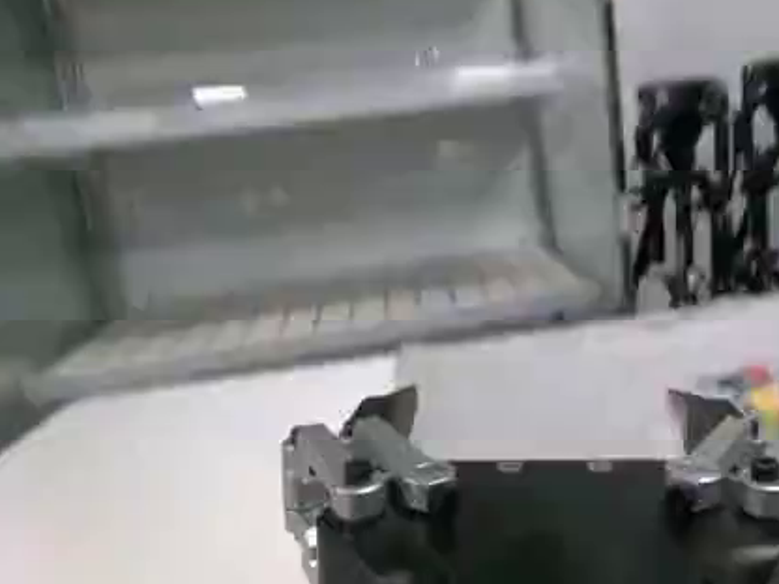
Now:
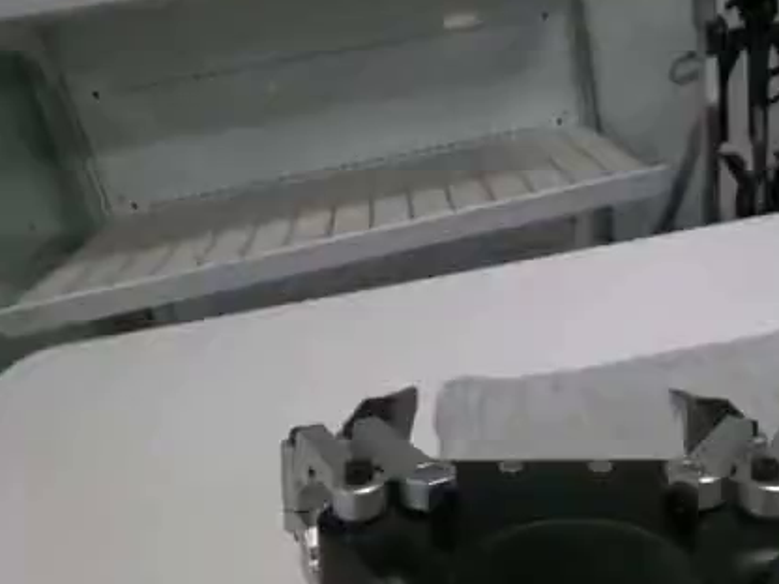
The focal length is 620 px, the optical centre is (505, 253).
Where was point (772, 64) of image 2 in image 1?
[693, 201]
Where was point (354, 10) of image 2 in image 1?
[353, 145]
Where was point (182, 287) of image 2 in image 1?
[188, 366]
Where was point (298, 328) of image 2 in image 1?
[284, 386]
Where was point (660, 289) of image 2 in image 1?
[549, 363]
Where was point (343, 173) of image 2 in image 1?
[333, 278]
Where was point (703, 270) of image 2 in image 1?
[584, 352]
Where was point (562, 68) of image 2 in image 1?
[525, 197]
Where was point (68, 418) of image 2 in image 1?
[111, 440]
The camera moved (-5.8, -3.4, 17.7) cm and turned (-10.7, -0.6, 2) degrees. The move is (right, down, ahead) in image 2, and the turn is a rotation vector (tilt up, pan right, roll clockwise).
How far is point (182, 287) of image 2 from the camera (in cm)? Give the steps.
Match in image 1: (188, 366)
Lens distortion: small
With the camera's turn undone = (188, 366) rotated by (10.7, 0.6, -2) degrees = (204, 259)
Disparity in y = 259 - 287 = -28 px
Pixels from centre = 259 - 253 = 6 px
Depth = (focal length · move down - pixels from centre · move ahead) / disparity = (620 · (-3.4) - 6 · 17.7) / (-28) = (-2108 - 106.2) / (-28) = -2214.2 / (-28) = 79.1 cm
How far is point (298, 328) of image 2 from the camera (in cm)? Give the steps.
Match in image 1: (284, 386)
Lens distortion: small
With the camera's turn undone = (284, 386) rotated by (10.7, 0.6, -2) degrees = (299, 275)
Disparity in y = 275 - 328 = -53 px
Pixels from centre = 275 - 253 = 22 px
Depth = (focal length · move down - pixels from centre · move ahead) / disparity = (620 · (-3.4) - 22 · 17.7) / (-53) = (-2108 - 389.4) / (-53) = -2497.4 / (-53) = 47.1 cm
